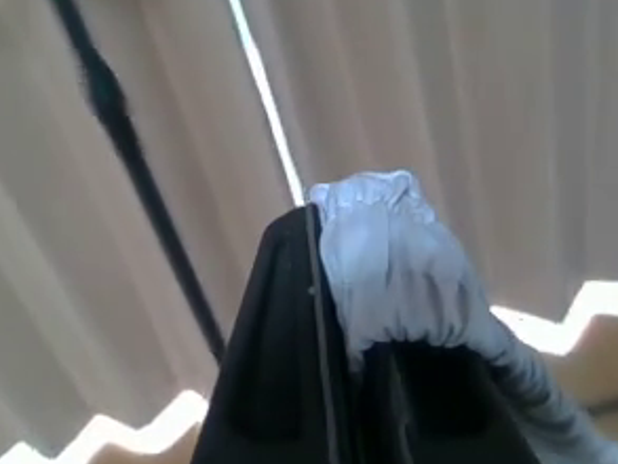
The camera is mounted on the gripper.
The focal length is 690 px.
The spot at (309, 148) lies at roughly 94.8 centimetres from the camera.
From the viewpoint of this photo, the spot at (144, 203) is 64.0 centimetres away.
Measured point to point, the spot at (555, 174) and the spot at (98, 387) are 81.8 centimetres apart.
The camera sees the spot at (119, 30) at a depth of 80.5 centimetres.
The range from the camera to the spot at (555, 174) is 104.2 centimetres.
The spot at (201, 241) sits 101.1 centimetres from the camera.
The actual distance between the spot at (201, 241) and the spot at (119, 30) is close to 33.0 centimetres.
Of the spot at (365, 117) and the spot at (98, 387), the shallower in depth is the spot at (365, 117).
